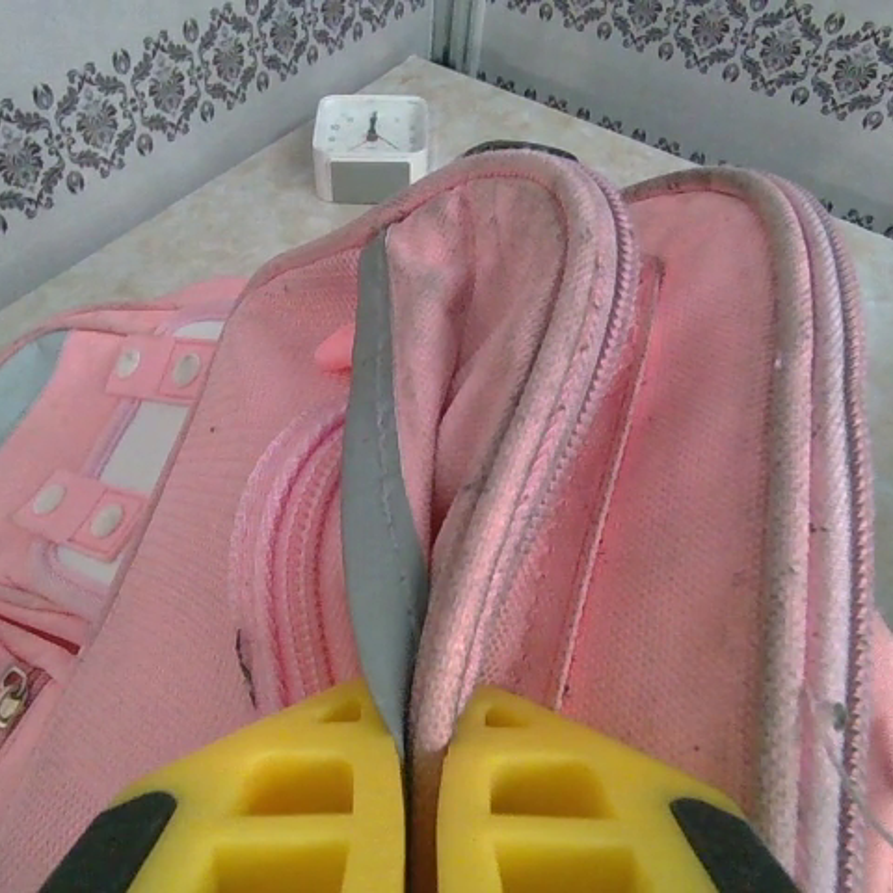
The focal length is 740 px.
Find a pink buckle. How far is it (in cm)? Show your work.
Location: (86, 516)
Opposite edges: (66, 543), (90, 479)
Span in pixels = √((90 − 66)² + (543 − 479)²) = 68 px
Real span ≈ 2.8 cm
Distance = focal length × real span / span in pixels = 740 × 2.8 / 68 = 30.5 cm
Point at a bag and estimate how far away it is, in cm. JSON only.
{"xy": [559, 399], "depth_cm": 9.6}
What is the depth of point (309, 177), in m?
0.56
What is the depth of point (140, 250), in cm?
50.0
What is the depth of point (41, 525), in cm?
29.9
